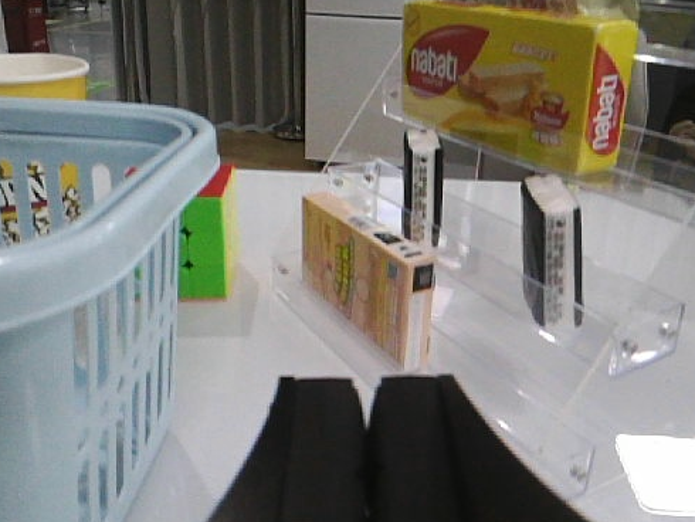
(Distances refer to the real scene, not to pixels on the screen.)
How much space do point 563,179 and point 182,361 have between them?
0.950 feet

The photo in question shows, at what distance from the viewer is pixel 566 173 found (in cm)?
44.5

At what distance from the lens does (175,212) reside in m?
0.295

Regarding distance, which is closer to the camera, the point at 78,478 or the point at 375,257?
the point at 78,478

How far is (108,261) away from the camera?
9.08 inches

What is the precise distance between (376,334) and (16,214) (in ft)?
0.808

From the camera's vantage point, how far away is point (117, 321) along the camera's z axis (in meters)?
0.289

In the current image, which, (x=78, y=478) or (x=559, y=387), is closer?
(x=78, y=478)

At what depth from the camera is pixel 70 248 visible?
0.714ft

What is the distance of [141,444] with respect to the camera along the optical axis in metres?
0.363

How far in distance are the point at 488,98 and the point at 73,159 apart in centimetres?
27.6

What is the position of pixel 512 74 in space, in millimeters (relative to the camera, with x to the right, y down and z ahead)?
(110, -124, 462)

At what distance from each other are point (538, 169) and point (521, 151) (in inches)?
0.75

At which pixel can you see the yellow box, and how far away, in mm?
(518, 84), 460 mm

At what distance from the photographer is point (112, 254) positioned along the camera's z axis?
233mm

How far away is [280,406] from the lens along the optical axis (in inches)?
4.07

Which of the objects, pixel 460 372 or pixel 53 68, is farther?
pixel 53 68

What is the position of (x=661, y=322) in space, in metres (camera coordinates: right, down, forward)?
(0.166, 0.032, 0.370)
